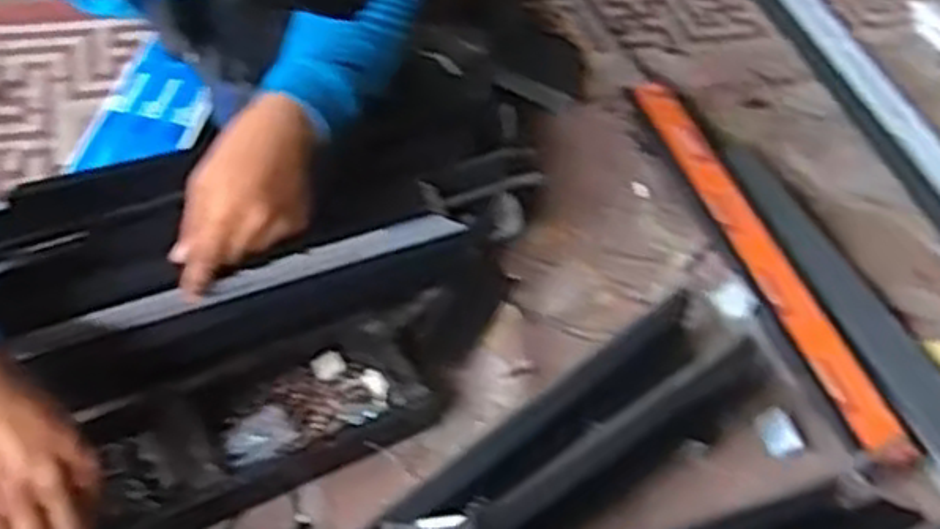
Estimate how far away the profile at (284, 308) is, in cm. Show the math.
Endpoints: (40, 377), (467, 240)
Real span ≈ 36.9 cm
Apparent span = √((467 - 40)² + (377 - 240)²) = 448 px
Focal length ≈ 1040 px
Depth = focal length · real span / apparent span = 1040 · 36.9 / 448 = 85.7 cm
